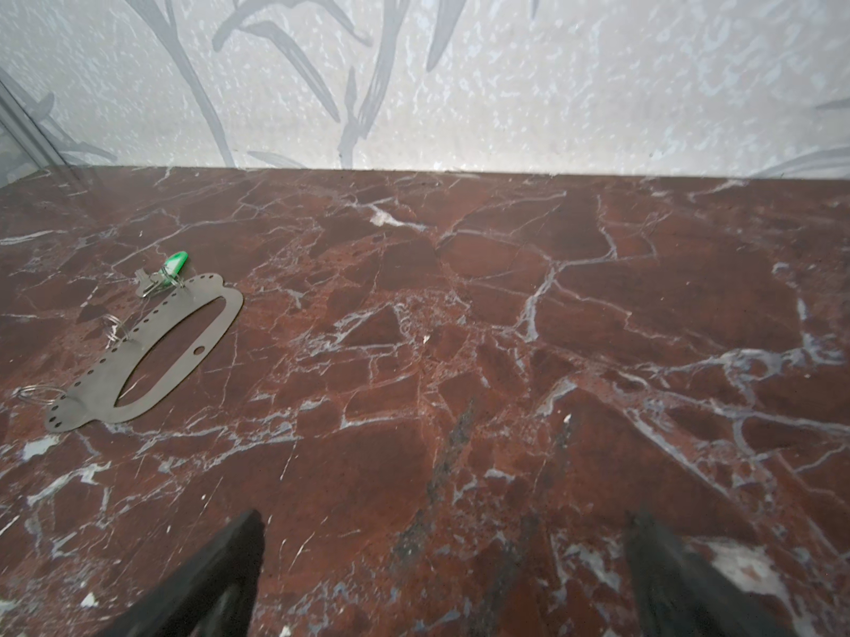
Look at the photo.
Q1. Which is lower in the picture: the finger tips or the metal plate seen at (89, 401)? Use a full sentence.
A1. The finger tips are lower in the picture.

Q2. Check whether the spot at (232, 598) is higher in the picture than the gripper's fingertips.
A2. No.

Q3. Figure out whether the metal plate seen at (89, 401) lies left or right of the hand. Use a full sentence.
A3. To bring the tool in line with the metal plate seen at (89, 401), nudge it left.

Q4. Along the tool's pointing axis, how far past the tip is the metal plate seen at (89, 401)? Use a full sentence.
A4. To be level with the metal plate seen at (89, 401), the gripper must still advance 13.7 cm.

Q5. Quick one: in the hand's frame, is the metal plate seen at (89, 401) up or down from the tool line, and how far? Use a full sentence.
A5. The gripper's vertical error to the metal plate seen at (89, 401), expressed in its own frame, is 6.9 cm down.

